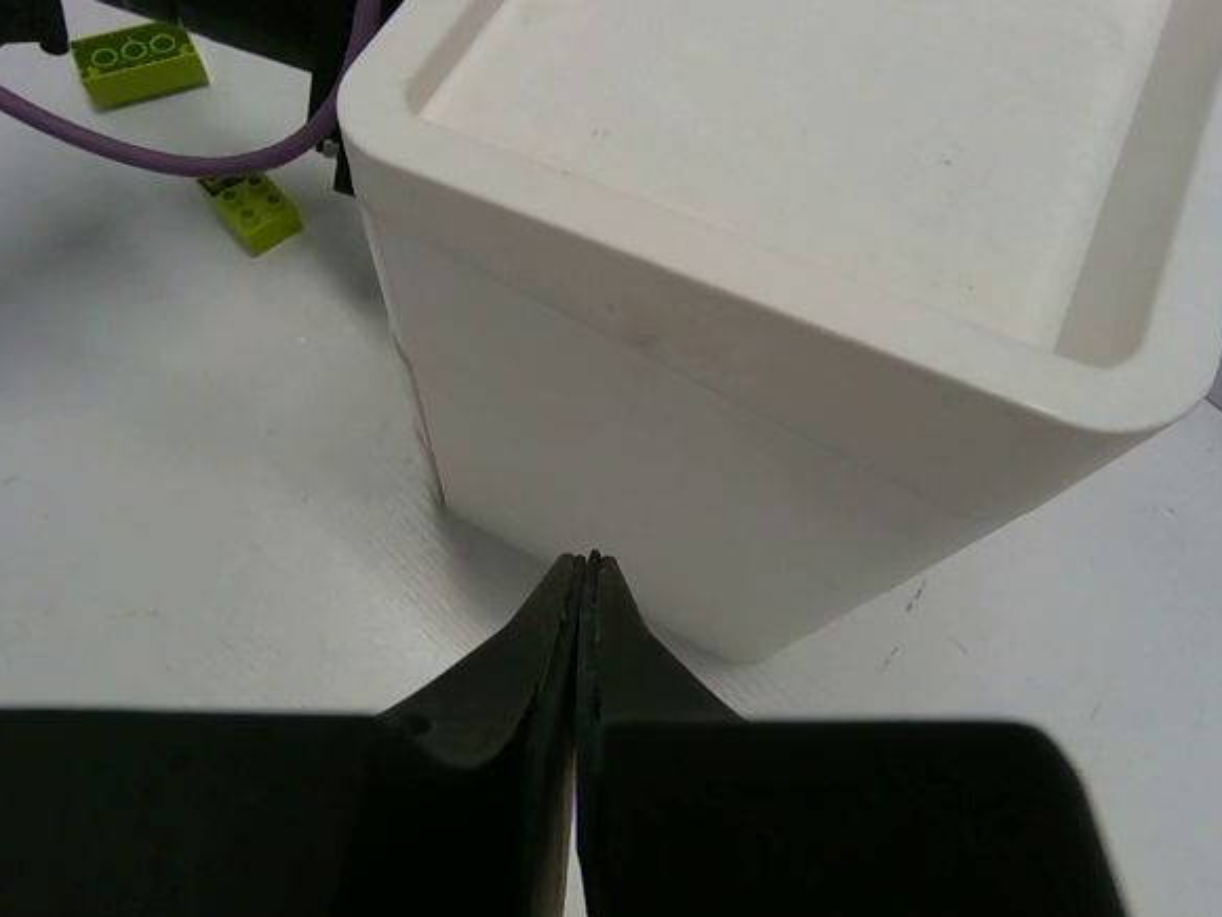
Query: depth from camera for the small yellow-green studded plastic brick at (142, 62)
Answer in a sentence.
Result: That's 18.4 inches.
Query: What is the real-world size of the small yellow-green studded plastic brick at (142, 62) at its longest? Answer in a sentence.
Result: It comes to about 2.5 inches.
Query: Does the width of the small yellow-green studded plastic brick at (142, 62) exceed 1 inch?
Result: Yes
